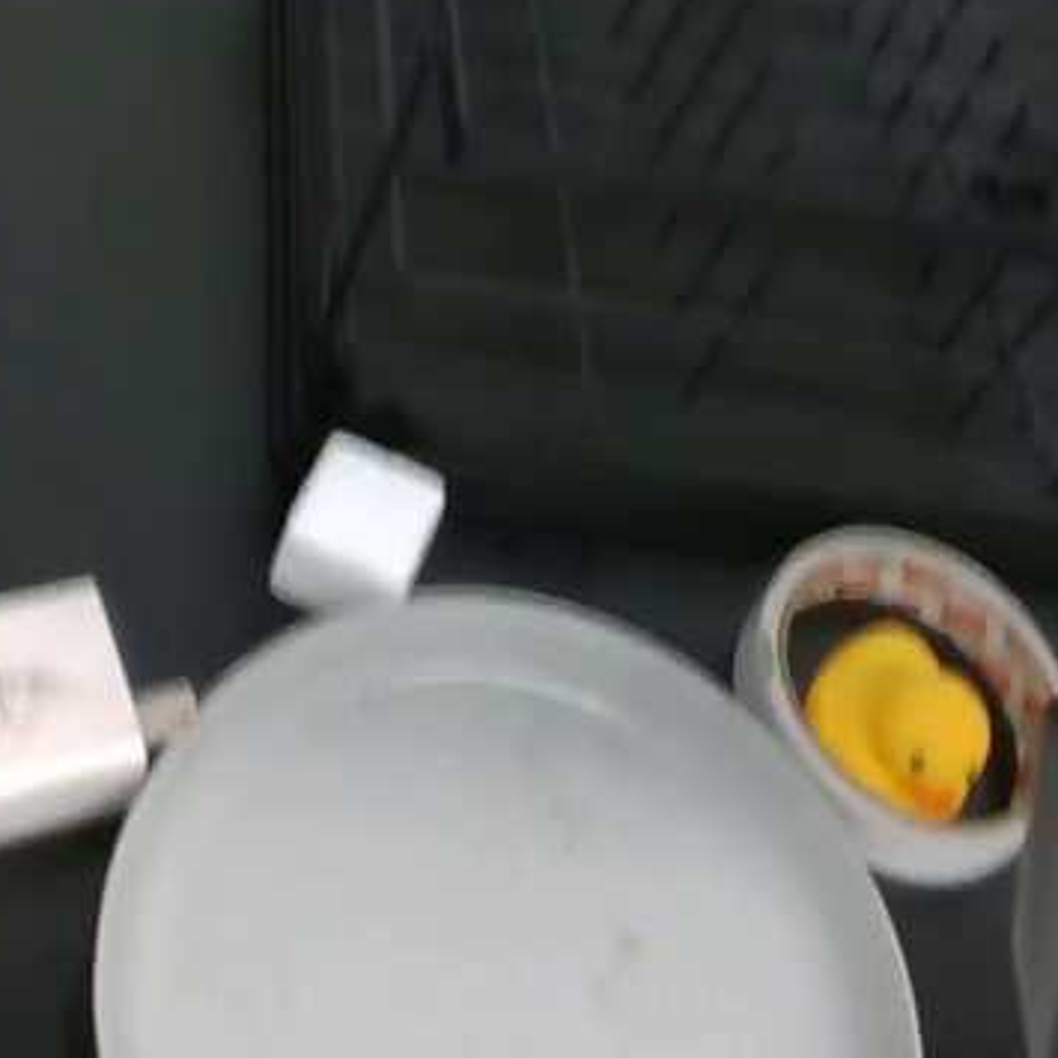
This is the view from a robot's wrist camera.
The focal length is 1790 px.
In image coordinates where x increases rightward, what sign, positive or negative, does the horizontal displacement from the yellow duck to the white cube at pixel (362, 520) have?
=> negative
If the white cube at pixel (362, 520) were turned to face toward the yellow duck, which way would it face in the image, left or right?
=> right
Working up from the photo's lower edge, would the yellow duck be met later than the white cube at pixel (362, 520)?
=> no
